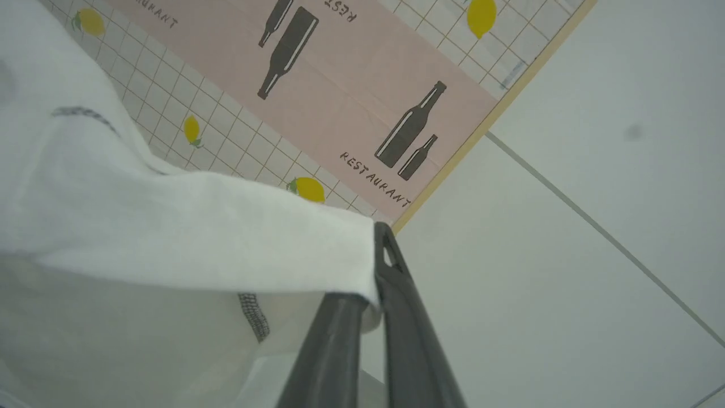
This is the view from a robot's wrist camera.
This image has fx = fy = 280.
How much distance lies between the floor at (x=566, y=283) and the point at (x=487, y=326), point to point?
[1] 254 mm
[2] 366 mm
[1]
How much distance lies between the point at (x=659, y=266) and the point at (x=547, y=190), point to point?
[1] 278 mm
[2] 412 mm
[2]
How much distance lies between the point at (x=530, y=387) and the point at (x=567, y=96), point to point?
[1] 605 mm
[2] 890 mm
[2]
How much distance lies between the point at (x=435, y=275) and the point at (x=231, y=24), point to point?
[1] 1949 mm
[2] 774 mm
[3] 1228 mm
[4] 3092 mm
[2]
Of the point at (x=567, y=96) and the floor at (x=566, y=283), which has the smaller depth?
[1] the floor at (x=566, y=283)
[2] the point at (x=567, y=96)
[2]
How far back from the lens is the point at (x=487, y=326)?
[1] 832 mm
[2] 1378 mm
[1]
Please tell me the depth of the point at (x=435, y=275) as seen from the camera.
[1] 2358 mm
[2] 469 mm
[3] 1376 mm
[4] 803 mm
[4]
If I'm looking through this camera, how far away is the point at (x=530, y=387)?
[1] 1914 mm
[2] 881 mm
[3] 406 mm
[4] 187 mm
[2]
